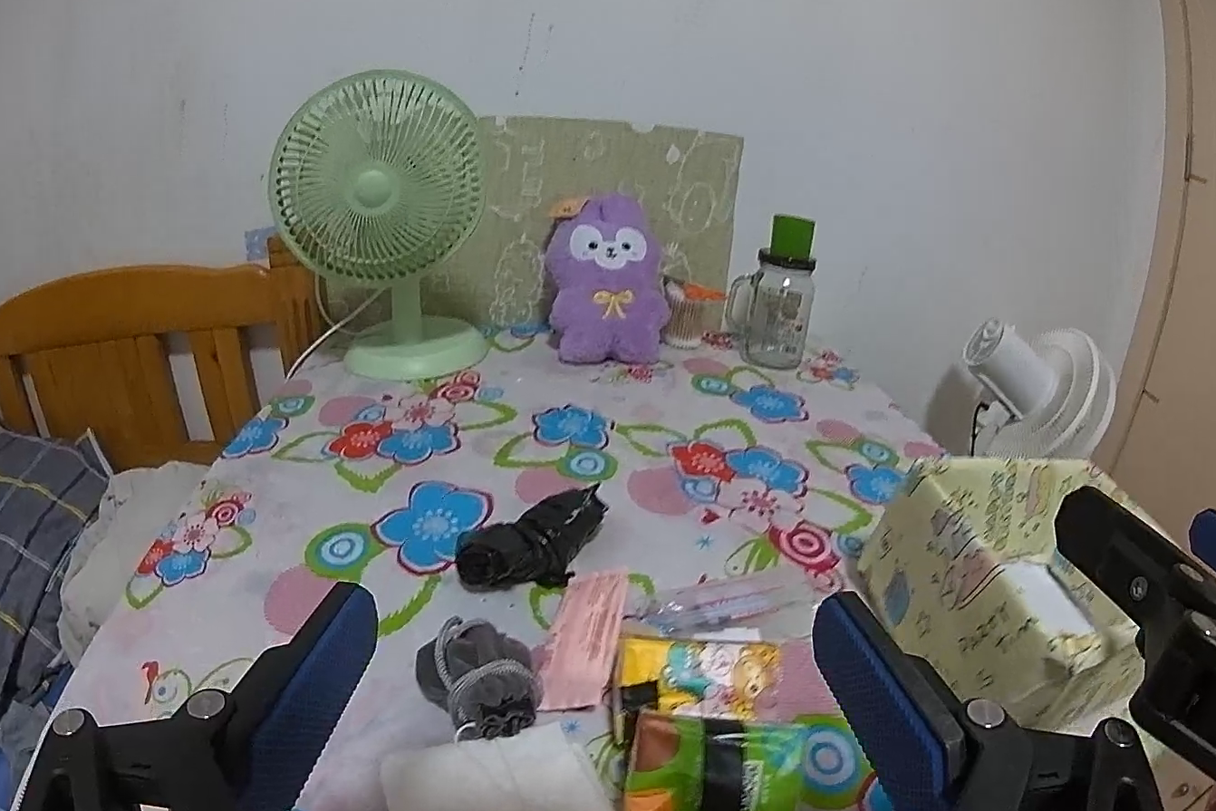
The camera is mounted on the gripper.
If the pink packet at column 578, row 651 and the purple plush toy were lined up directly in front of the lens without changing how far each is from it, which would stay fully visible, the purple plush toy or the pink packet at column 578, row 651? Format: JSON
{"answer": "the pink packet"}
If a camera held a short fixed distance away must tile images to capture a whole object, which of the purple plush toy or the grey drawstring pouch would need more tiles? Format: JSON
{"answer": "the purple plush toy"}
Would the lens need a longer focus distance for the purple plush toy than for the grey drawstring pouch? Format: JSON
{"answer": "yes"}
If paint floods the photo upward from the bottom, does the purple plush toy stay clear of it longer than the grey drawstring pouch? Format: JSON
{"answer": "yes"}
